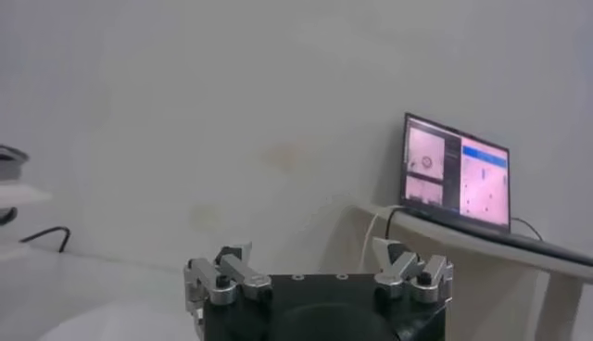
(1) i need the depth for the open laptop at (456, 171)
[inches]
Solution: Relative to the camera, the open laptop at (456, 171) sits at a depth of 31.8 in.
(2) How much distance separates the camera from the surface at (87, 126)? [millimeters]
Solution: The surface at (87, 126) is at a depth of 640 mm.
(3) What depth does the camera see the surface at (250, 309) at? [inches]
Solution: From the viewpoint of this photo, the surface at (250, 309) is 5.5 in away.
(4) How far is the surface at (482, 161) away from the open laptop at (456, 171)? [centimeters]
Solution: A string stretched from the surface at (482, 161) to the open laptop at (456, 171) would measure 10.8 cm.
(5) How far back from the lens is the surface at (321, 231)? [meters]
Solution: The surface at (321, 231) is at a depth of 0.782 m.
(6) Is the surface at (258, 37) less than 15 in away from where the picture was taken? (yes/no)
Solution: No.
